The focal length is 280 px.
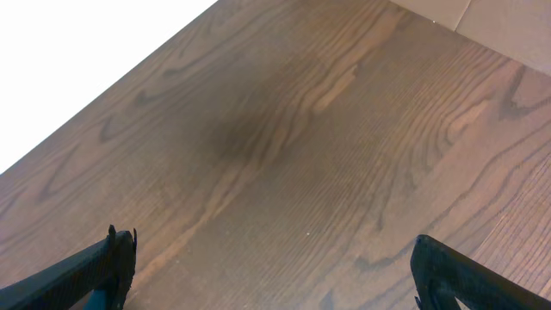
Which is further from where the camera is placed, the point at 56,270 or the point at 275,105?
the point at 275,105

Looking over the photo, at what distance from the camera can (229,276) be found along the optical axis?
14.83 inches

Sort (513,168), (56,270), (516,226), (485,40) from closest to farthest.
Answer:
(56,270) → (516,226) → (513,168) → (485,40)

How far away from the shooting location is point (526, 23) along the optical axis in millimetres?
399

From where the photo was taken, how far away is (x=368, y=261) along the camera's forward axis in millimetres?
359

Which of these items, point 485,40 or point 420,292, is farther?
point 485,40

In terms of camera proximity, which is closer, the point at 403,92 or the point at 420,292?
the point at 420,292

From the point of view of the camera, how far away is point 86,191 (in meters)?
0.462

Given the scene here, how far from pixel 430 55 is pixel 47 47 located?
0.615 meters

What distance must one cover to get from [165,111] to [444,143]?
45.8 centimetres

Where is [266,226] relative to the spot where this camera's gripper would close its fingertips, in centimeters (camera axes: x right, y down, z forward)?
(-0.9, 6.8, 30.1)

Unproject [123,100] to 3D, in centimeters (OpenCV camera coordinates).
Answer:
(-28.4, -10.2, 52.7)

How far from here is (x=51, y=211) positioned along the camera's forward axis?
0.457 metres

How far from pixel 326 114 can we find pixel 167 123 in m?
0.275

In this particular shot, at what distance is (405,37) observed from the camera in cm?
48.8

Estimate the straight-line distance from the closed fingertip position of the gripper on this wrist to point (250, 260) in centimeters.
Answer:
30.9

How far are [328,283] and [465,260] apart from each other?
31.5cm

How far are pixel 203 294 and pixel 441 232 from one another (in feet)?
1.062

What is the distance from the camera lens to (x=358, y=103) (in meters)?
0.450

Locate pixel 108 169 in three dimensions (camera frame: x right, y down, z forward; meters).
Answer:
(-0.279, 0.026, 0.472)

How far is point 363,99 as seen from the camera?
45.2cm

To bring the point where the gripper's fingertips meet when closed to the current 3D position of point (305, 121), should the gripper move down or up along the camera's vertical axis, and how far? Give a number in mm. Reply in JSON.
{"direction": "up", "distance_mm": 86}

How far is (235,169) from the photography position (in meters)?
0.437

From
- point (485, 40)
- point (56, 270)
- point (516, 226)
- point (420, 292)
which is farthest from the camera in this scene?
point (485, 40)

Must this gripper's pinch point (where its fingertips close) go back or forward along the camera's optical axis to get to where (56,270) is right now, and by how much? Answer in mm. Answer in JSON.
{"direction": "back", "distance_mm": 29}

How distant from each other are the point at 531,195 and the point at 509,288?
41.6 centimetres

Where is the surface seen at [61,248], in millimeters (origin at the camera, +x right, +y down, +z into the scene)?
(-328, 147, 429)
